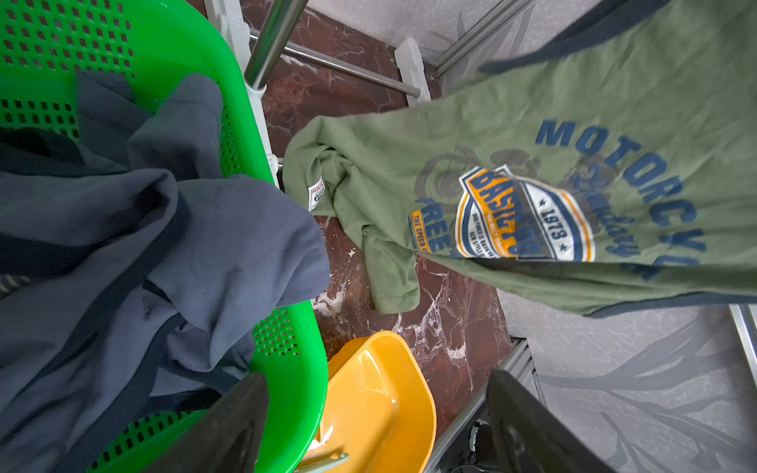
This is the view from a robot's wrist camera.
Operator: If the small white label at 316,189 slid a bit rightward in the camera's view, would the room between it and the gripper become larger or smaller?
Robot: smaller
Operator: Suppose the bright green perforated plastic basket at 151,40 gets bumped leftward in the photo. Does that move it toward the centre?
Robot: no
